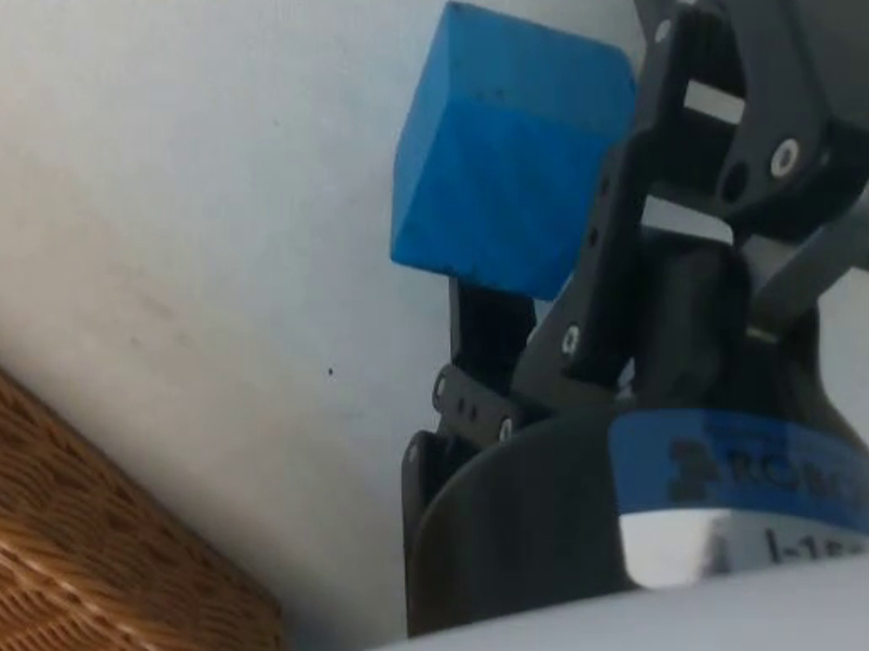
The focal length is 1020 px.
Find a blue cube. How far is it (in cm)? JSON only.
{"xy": [508, 150], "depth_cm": 22.8}
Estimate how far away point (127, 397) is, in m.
0.34
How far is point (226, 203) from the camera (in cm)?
29.6
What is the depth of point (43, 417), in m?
0.34
